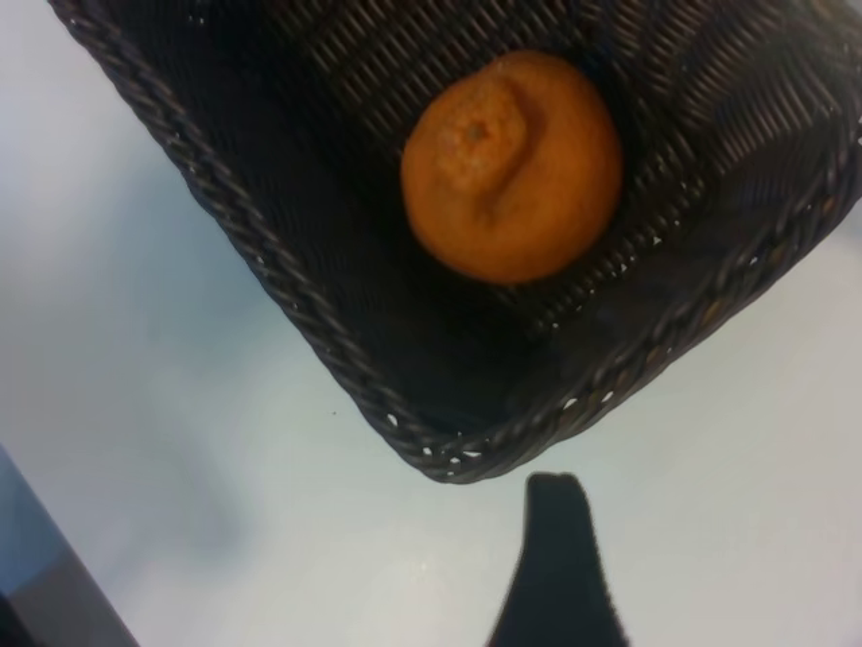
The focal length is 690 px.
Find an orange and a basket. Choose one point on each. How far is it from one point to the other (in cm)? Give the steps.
Orange: pixel (513, 158), depth ≈ 26.8 cm
Basket: pixel (283, 104), depth ≈ 34.5 cm
Offset across the image ≈ 11.4 cm
Depth offset = 34.5 − 26.8 = 7.7 cm
Total distance = √(offset across the image² + depth offset²) = √(11.4² + 7.7²) = 13.8 cm
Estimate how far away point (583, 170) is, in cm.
27.8
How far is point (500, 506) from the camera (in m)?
0.325
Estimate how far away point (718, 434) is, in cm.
30.5
